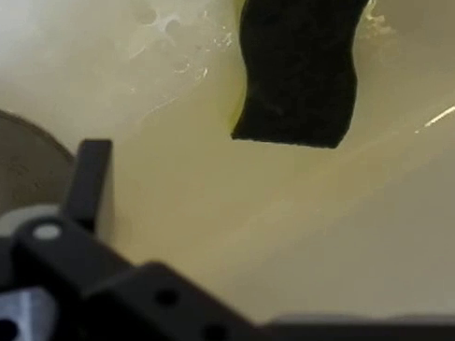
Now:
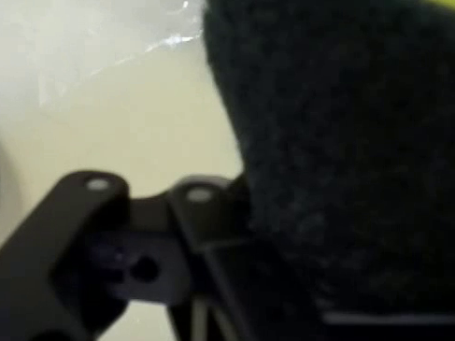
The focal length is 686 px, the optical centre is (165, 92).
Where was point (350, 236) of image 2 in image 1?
on the gripper
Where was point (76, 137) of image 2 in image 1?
[135, 153]
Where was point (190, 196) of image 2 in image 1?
on the gripper
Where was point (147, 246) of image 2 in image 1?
on the gripper
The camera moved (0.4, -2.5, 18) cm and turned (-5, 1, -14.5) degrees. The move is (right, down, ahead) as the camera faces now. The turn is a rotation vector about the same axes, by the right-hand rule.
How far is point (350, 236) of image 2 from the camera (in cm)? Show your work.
In image 1: it moves with the camera, so can't triangulate
Depth by eye ≈ 9.6 cm
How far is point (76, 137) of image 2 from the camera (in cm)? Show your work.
In image 1: (135, 153)
Lens distortion: small
Without the rotation = (135, 153) rotated by (5, -1, 14.5) degrees = (116, 83)
Shift in y = 83 − 137 = -54 px
Pixels from centre = 83 − 92 = -9 px
Depth = (focal length × move down − pixels from centre × move ahead) ÷ shift = (686 × (-2.5) − (-9) × 18) ÷ (-54) = (-1715 − (-162)) ÷ (-54) = -1553 ÷ (-54) = 28.8 cm
